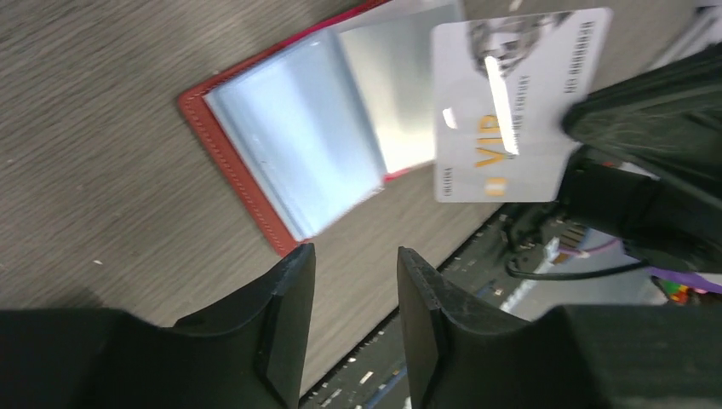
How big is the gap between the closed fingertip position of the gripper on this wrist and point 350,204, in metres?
0.078

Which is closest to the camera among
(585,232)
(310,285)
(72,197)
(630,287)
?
(310,285)

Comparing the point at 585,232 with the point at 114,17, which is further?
the point at 585,232

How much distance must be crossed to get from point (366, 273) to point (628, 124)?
18.3 centimetres

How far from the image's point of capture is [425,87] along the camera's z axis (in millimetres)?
211

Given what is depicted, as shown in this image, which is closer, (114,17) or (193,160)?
(114,17)

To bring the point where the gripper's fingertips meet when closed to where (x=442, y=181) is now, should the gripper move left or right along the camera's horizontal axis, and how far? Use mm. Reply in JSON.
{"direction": "right", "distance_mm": 40}

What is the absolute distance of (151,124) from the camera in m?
0.163

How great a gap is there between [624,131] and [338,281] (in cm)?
18.3

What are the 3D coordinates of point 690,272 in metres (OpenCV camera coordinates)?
(0.255, 0.051, 0.281)

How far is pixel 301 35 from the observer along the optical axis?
18.6cm

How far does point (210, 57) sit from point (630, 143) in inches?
7.00

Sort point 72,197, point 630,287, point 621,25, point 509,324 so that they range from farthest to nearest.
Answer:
point 630,287, point 621,25, point 72,197, point 509,324

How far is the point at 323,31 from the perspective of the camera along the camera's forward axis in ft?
0.606

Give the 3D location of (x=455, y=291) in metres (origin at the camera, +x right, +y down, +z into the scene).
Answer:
(0.024, 0.022, 0.094)

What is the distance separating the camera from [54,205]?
153 millimetres

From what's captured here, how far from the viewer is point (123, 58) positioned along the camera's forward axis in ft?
0.493

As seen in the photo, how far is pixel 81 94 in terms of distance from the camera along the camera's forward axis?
14.7 cm

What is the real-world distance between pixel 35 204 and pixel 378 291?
20.8 centimetres

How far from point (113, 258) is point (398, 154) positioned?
0.534 ft

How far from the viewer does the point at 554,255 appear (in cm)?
41.6

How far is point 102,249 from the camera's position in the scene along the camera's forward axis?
169 millimetres

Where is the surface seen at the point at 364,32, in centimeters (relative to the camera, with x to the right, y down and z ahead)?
(0.2, -9.0, 19.0)

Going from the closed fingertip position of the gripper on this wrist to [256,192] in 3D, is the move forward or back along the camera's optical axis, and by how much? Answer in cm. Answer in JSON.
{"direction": "forward", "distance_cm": 4.5}

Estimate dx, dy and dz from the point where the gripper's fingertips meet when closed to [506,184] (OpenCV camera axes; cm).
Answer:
(6.8, -2.8, 1.4)

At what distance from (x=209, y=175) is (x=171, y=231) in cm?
3.4

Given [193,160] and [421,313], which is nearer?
[421,313]
